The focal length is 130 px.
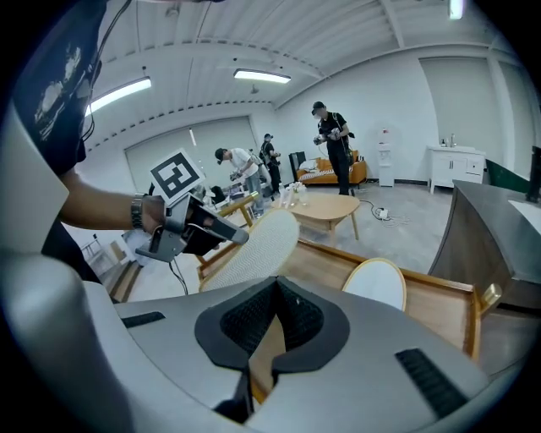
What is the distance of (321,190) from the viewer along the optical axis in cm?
281.3

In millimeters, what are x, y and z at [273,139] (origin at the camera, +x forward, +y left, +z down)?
(3610, 105, -2362)

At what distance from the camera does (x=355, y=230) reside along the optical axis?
114.9 centimetres

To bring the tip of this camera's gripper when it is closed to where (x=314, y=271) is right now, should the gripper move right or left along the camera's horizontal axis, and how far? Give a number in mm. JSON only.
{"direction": "right", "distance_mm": 91}

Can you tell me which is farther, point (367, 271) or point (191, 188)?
point (367, 271)

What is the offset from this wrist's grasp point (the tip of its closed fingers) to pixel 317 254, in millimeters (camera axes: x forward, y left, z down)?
(197, -108, 43)

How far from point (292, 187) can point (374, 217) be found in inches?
44.57

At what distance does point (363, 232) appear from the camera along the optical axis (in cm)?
124.2

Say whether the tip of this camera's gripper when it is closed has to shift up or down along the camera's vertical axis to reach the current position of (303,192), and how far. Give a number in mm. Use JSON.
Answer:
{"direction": "up", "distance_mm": 282}

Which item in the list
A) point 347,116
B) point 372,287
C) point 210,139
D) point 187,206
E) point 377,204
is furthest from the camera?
point 210,139

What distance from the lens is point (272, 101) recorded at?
3236 mm

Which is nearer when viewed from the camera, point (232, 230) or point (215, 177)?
point (232, 230)

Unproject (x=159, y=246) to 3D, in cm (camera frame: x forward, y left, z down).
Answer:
(14.1, 16.6, 4.3)

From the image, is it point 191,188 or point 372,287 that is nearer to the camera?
point 191,188

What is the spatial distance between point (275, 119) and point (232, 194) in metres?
2.755

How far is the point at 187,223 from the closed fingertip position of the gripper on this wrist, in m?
0.144

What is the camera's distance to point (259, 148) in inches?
138.40

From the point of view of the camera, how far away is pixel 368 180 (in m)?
2.576

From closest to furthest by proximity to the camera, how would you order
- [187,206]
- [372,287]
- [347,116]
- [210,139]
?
[187,206]
[372,287]
[347,116]
[210,139]

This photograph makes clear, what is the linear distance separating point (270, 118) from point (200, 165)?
8.199 ft

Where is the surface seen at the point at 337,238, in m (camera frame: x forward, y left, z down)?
(1.314, -0.665, 0.237)

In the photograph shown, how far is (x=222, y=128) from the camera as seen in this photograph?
293.2 cm

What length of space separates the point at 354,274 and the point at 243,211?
1.371ft

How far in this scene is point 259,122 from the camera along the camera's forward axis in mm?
3279

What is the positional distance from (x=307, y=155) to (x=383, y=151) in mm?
2101

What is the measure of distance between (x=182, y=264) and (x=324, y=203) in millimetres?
2164

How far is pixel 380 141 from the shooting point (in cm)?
182.7
